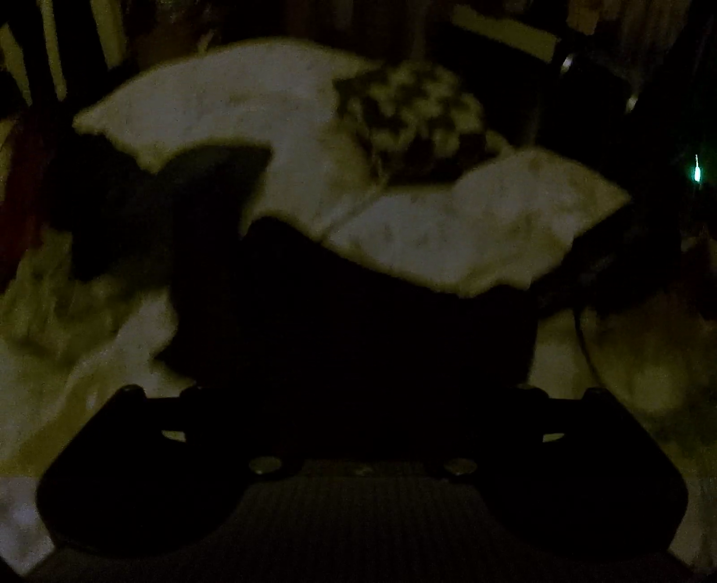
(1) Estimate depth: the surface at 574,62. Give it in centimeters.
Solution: I'd say 66.8 centimeters.
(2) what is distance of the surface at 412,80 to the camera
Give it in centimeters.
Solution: Roughly 51.4 centimeters from the viewpoint.
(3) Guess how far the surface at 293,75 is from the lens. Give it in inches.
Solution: Somewhere near 27.7 inches.
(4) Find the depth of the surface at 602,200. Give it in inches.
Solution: Looks like 15.0 inches.
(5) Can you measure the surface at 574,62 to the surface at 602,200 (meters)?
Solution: approx 0.703 meters
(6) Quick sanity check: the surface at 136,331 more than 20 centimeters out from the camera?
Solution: yep
